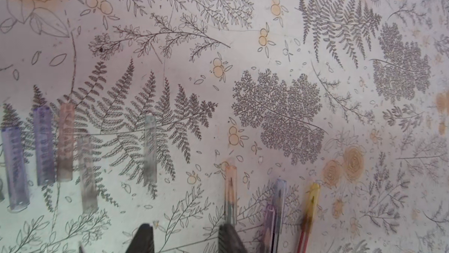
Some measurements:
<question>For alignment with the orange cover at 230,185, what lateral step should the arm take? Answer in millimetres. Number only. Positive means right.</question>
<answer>+37</answer>
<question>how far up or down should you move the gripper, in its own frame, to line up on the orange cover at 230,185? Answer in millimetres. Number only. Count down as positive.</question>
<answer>+83</answer>
